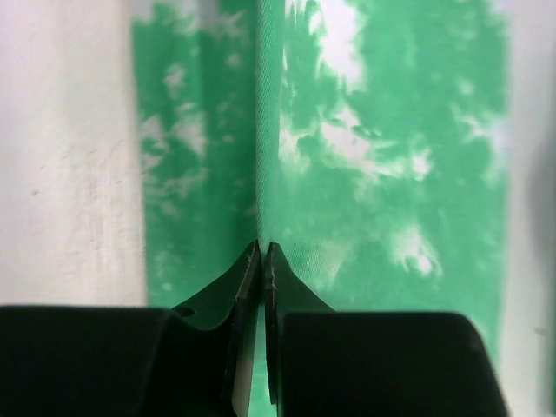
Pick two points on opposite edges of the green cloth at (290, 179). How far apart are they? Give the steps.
True size ≈ 28.5 cm
Edge pixels: (144, 179), (506, 179)
Apparent size = 506 − 144 = 362 px
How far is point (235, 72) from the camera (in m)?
0.226
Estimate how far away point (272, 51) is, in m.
0.225
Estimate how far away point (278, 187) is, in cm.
23.9
